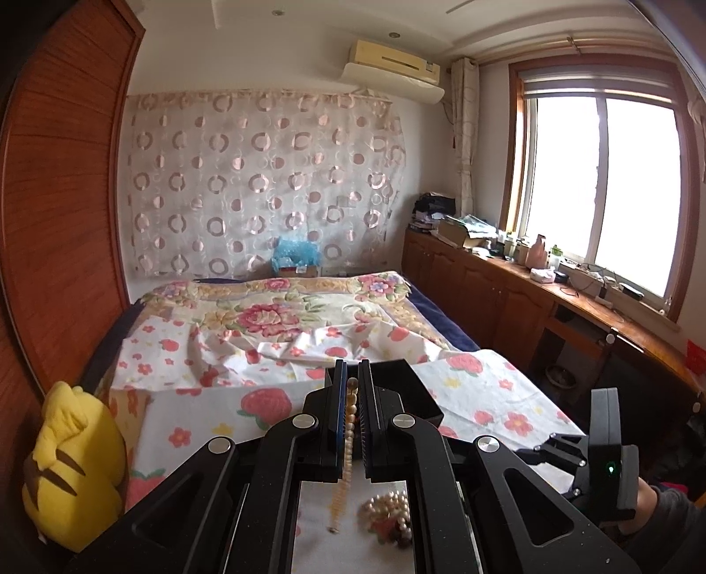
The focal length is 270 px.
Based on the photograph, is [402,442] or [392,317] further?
[392,317]

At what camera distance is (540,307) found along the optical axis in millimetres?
1196

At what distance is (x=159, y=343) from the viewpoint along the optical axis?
775mm

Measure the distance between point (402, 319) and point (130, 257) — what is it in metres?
2.072

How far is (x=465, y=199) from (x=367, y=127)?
0.992m

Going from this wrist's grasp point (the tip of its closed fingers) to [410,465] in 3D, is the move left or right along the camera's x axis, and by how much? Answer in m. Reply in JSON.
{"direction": "right", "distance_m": 0.017}

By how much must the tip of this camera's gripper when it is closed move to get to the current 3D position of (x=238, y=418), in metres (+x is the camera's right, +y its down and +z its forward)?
(-0.161, 0.133, 0.204)

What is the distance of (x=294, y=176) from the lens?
6.171 feet

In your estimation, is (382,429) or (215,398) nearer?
(382,429)

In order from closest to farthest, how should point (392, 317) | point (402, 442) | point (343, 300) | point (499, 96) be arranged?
point (402, 442), point (392, 317), point (343, 300), point (499, 96)

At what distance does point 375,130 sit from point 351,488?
2291mm

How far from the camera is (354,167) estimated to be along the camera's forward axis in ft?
6.495

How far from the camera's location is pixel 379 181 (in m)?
2.080

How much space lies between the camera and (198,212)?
171.1 cm

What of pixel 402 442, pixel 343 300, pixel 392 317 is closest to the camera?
pixel 402 442

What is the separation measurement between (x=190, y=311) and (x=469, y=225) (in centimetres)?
177.6

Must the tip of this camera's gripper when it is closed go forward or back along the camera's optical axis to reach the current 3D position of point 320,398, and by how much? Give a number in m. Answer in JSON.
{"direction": "back", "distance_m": 0.032}

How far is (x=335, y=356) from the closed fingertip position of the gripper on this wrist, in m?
0.828

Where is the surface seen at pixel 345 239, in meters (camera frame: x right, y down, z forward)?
(-0.062, -0.498, 2.207)

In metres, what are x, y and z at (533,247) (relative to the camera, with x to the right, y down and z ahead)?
(1.155, -0.336, 1.440)

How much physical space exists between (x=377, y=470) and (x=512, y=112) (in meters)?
2.392

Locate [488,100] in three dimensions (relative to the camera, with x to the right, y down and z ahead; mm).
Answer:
(1148, -1694, 1621)

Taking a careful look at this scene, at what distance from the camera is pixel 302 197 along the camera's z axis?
1.980 metres

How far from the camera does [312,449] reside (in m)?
0.072

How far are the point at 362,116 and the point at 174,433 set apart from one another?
2.272m

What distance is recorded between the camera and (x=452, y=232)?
184.2cm

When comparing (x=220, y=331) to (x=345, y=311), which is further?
(x=345, y=311)
